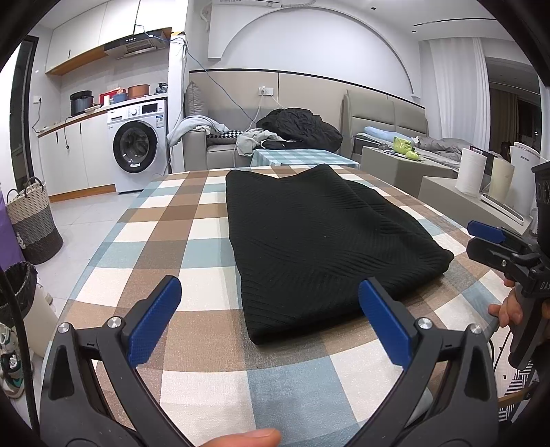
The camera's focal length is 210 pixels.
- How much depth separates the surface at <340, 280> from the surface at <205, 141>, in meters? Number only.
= 1.71
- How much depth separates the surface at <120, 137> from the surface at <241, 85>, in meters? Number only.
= 0.69
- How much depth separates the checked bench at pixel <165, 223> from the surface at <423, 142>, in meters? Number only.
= 2.22
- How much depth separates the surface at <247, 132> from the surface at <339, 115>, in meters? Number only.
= 1.19
